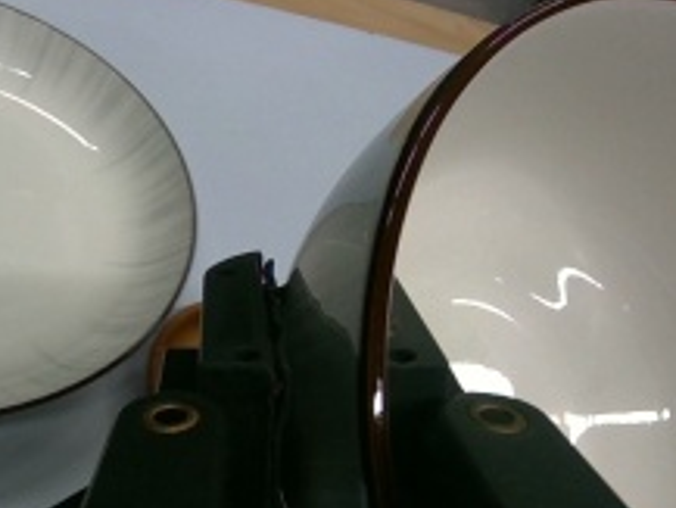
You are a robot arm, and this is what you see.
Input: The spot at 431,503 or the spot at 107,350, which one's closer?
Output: the spot at 431,503
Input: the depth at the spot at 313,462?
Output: 8.0 centimetres
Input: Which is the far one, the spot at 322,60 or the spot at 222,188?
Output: the spot at 322,60
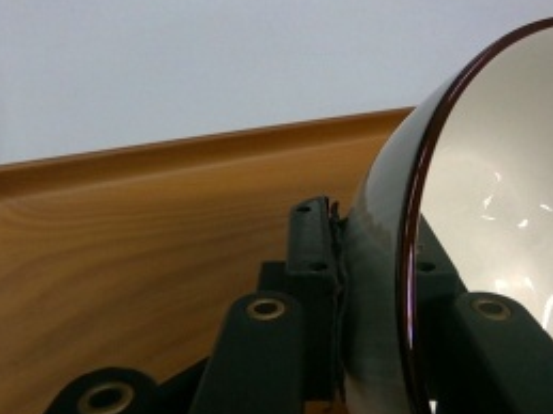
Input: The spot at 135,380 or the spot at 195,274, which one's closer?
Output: the spot at 135,380
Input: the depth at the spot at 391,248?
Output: 7.6 centimetres
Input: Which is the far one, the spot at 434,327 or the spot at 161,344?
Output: the spot at 161,344
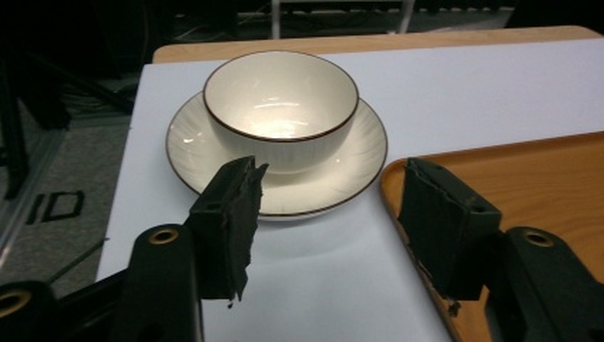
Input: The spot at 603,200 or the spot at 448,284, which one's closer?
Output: the spot at 448,284
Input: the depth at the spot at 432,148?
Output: 29.6 centimetres
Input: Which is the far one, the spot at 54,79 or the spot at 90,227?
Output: the spot at 54,79
